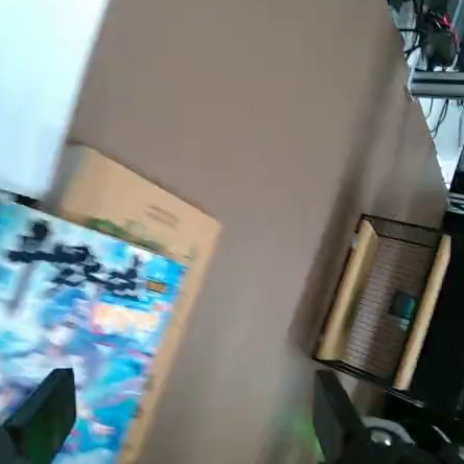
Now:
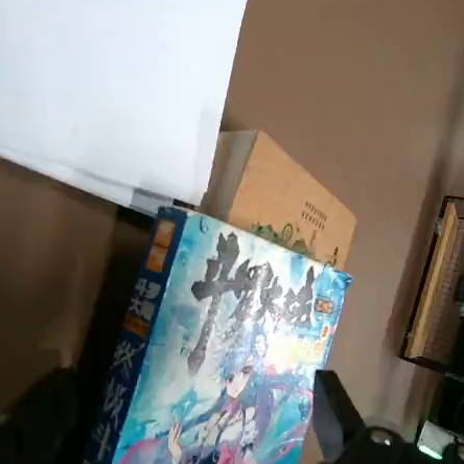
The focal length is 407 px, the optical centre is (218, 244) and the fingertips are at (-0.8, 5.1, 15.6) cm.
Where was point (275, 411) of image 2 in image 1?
[103, 363]
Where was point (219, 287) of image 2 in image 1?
[36, 258]
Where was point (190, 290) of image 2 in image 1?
[6, 256]
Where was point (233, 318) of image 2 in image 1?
[53, 283]
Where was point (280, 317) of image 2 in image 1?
[104, 288]
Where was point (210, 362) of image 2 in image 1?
[28, 312]
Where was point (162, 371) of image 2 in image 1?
out of view
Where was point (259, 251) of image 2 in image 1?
[79, 236]
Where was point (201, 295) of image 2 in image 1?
[16, 261]
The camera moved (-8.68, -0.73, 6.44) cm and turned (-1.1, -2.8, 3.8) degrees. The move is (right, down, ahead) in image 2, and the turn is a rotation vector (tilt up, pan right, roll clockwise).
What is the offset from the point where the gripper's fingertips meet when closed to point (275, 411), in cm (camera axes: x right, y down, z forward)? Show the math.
Same point in image 1: (103, 363)
Lens distortion: small
Corrected for the turn = (103, 363) rotated by (1.1, 2.8, -3.8) degrees = (132, 360)
Shift in x = 132 - 275 = -143 px
Pixels from centre = 132 - 218 = -86 px
Depth = (focal length · move right - pixels from centre · move ahead) / shift = (407 · (-8.68) - (-86) · 6.44) / (-143) = (-3532.76 - (-553.84)) / (-143) = -2978.92 / (-143) = 20.8 cm
Right of the camera = (x - centre x) · depth / focal length = (275 - 218) · 20.8 / 407 = 2.9 cm
Down from the camera = (y - centre y) · depth / focal length = (411 - 244) · 20.8 / 407 = 8.5 cm
From the fingertips = (right, down, depth) - fingertips = (2.9, 8.5, 20.8) - (-0.8, 5.1, 15.6) = (3.7, 3.4, 5.2) cm
Between the fingers? no
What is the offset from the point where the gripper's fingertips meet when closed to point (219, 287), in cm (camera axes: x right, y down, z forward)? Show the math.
Same point in image 1: (36, 258)
Lens distortion: small
Corrected for the turn = (36, 258) rotated by (1.1, 2.8, -3.8) degrees = (61, 261)
Shift in x = 61 - 219 = -158 px
Pixels from centre = 61 - 218 = -157 px
Depth = (focal length · move right - pixels from centre · move ahead) / shift = (407 · (-8.68) - (-157) · 6.44) / (-158) = (-3532.76 - (-1011.08)) / (-158) = -2521.68 / (-158) = 16.0 cm
Right of the camera = (x - centre x) · depth / focal length = (219 - 218) · 16.0 / 407 = 0.0 cm
Down from the camera = (y - centre y) · depth / focal length = (287 - 244) · 16.0 / 407 = 1.7 cm
From the fingertips = (right, down, depth) - fingertips = (0.0, 1.7, 16.0) - (-0.8, 5.1, 15.6) = (0.8, -3.4, 0.4) cm
Between the fingers? no
